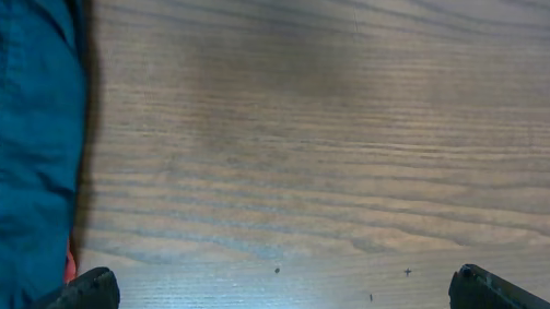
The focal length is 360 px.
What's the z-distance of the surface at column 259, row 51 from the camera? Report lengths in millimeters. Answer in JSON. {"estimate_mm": 304}
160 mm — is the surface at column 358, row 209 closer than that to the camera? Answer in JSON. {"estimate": false}
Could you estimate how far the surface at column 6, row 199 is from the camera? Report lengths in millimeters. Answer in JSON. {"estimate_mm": 227}
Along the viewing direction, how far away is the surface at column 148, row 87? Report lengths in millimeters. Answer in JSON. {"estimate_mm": 288}
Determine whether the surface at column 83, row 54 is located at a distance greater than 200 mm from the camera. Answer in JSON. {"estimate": true}
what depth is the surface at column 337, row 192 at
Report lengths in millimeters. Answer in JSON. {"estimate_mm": 296}
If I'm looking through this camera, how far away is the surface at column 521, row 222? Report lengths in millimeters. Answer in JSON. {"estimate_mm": 313}
